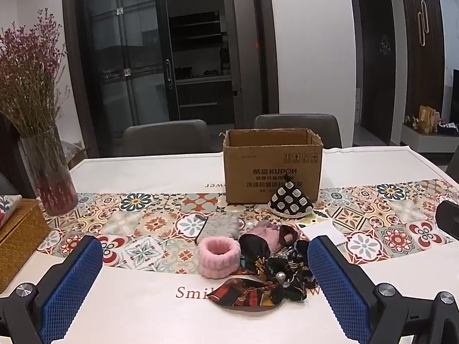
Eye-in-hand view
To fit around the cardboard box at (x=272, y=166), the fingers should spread 9.0 inches.
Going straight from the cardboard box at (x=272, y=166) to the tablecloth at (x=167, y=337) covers 16.2 inches.
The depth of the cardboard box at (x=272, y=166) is 21.8 inches.
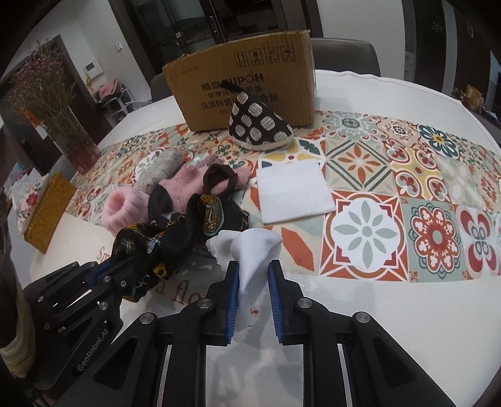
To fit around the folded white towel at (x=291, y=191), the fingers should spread 3.0 inches.
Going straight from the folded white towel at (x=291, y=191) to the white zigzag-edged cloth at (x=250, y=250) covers 4.6 inches.
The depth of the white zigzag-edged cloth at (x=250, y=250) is 4.2 inches.
